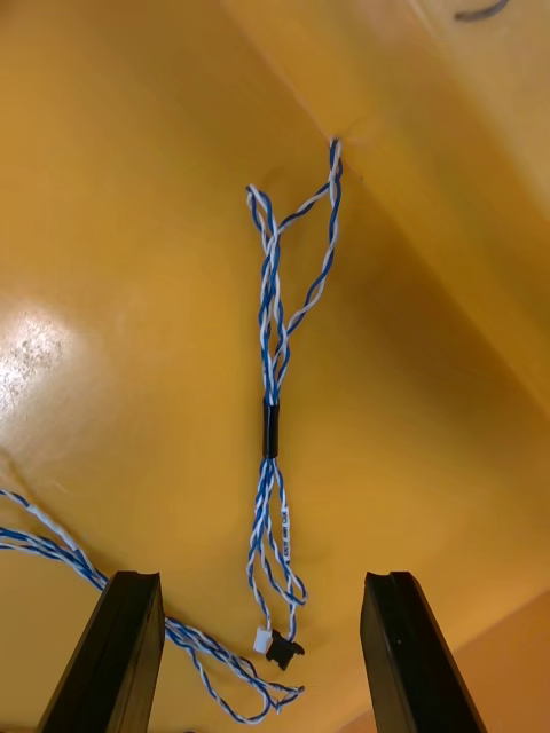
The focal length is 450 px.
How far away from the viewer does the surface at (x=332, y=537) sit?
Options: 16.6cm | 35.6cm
16.6cm
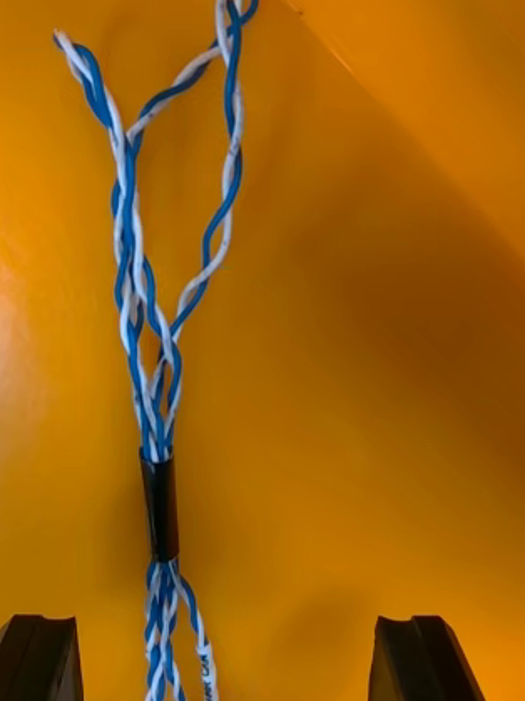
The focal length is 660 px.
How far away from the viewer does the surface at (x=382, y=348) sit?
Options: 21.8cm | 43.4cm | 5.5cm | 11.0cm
11.0cm
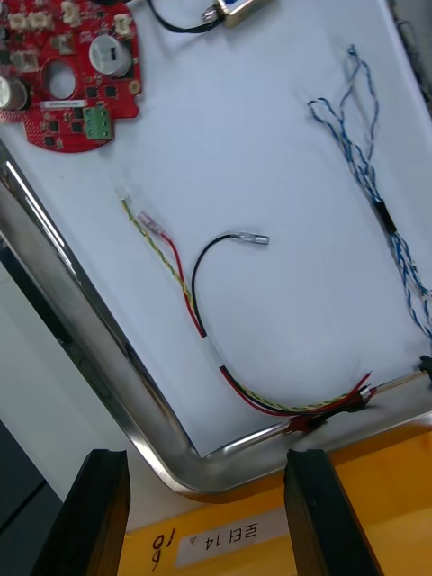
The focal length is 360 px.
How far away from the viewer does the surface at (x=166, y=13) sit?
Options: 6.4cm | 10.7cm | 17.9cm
17.9cm
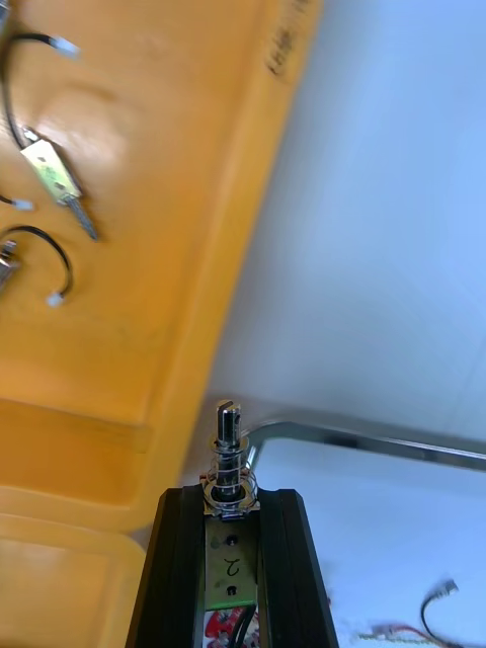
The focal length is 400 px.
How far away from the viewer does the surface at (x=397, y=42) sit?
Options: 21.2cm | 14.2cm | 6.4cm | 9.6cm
21.2cm
